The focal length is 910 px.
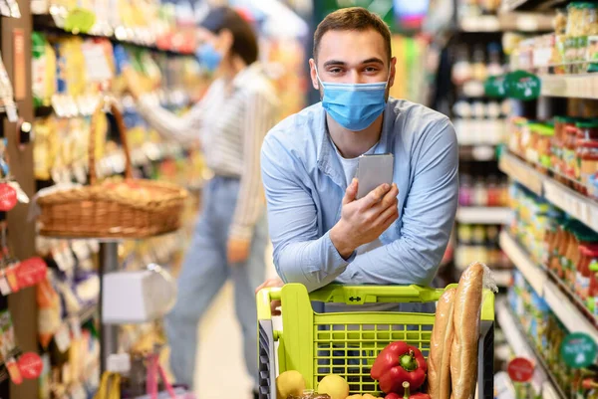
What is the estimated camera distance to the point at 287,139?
238 cm

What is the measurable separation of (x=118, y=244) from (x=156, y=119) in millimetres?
1356

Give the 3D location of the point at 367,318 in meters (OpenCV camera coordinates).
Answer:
(0.16, 0.29, 2.19)

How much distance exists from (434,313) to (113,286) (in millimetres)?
1735

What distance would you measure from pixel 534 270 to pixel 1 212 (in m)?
2.28

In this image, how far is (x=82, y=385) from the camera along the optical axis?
458 centimetres

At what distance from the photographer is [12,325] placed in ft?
11.7

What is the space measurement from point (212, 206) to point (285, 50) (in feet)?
35.6

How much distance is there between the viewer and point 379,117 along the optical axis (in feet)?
7.82

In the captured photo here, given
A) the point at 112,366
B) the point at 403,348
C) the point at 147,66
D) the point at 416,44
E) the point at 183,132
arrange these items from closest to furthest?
1. the point at 403,348
2. the point at 112,366
3. the point at 183,132
4. the point at 147,66
5. the point at 416,44

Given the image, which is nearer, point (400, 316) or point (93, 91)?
point (400, 316)

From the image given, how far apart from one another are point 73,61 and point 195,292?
4.35 ft

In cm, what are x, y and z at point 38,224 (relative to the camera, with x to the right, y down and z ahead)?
(-107, 10, 372)

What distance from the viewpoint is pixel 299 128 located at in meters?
2.40

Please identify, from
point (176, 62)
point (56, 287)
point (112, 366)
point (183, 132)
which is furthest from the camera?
point (176, 62)

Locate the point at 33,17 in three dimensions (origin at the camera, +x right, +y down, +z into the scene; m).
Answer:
(-1.14, -0.78, 3.90)

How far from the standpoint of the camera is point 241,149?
4.71 m

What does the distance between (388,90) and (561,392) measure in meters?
1.79

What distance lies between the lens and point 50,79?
4.09 metres

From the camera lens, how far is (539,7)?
183 inches

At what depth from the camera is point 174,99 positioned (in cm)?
719

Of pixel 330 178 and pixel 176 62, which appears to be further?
pixel 176 62
